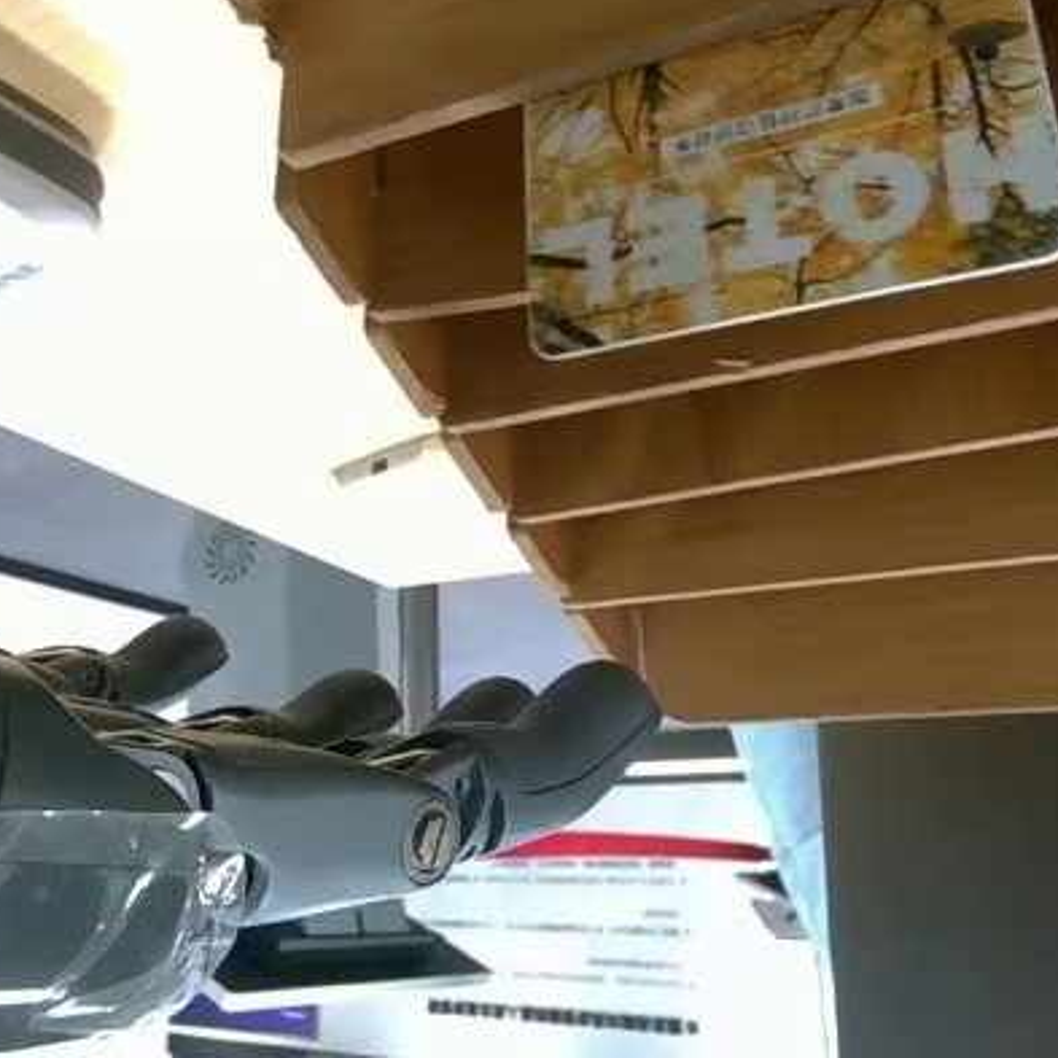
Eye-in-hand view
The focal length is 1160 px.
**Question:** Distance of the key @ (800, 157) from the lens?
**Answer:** Somewhere near 0.12 m.

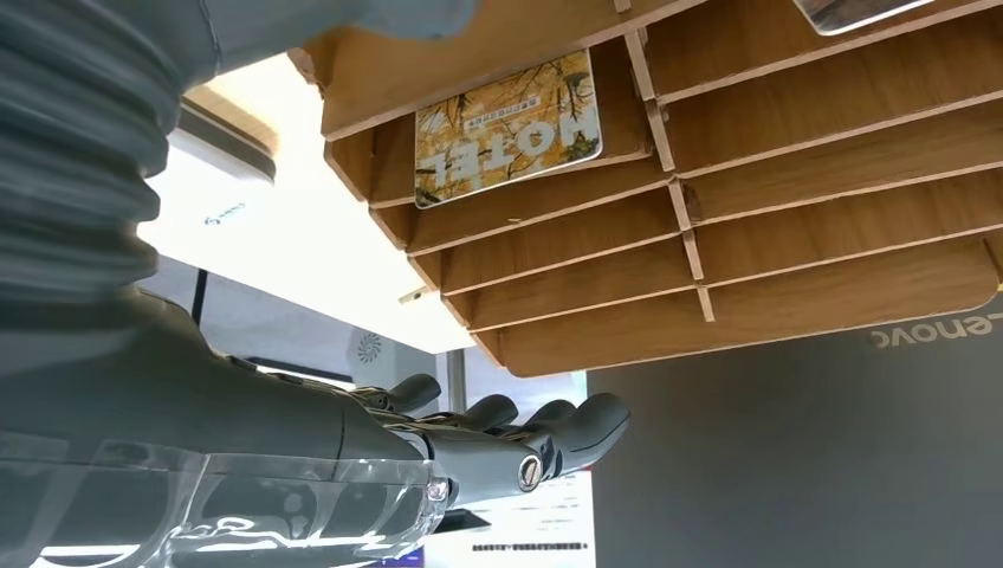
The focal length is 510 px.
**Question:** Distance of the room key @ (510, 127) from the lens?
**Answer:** Somewhere near 0.14 m.

